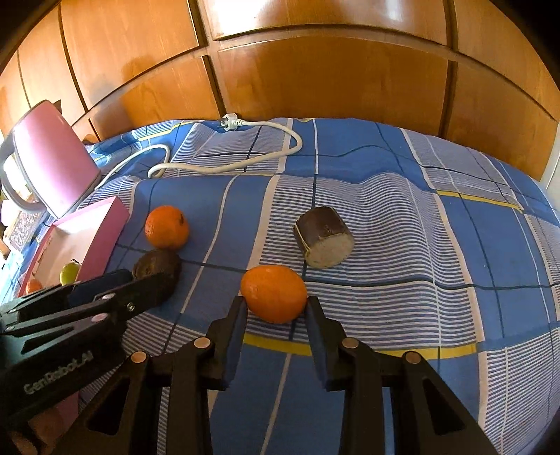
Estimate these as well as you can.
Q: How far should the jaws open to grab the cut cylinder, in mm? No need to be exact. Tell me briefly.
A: Best guess: 32 mm.
